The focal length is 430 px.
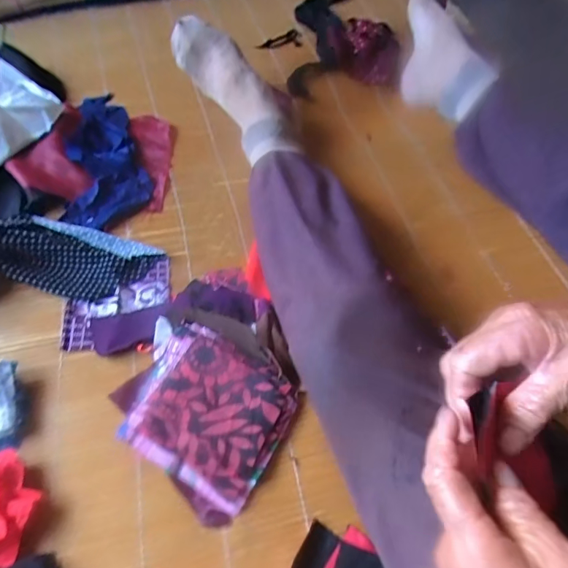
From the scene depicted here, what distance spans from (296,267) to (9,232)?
31.0 centimetres

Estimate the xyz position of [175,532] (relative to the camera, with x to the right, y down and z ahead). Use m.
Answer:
(-0.083, 0.190, 0.327)

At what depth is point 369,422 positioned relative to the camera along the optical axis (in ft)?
0.90

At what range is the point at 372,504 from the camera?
0.932 feet

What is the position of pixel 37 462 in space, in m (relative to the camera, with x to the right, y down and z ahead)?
(-0.201, 0.145, 0.348)

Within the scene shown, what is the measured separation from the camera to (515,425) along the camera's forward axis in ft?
0.75

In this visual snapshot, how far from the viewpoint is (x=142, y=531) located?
326 mm

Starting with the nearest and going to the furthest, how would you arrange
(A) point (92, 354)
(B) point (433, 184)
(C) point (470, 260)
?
(A) point (92, 354)
(C) point (470, 260)
(B) point (433, 184)

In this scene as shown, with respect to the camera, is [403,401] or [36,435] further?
[36,435]

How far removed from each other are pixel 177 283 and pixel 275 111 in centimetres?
23.9

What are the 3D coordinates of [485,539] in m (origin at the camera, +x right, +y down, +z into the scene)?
(0.087, 0.110, 0.184)

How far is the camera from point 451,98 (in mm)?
751

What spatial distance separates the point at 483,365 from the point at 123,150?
0.48 meters

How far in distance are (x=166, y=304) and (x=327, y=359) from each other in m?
0.21

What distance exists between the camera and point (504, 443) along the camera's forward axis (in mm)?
232

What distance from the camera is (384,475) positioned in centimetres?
27.6

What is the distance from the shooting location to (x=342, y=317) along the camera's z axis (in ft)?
0.97

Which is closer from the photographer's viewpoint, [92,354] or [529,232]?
[92,354]

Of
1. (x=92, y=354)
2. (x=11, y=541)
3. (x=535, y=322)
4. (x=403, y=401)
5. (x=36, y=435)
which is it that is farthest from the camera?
(x=92, y=354)

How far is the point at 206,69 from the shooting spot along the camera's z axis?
53.9 centimetres

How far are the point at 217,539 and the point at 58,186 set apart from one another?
0.40m

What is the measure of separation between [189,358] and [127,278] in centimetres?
12.8

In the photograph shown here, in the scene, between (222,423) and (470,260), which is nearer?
(222,423)
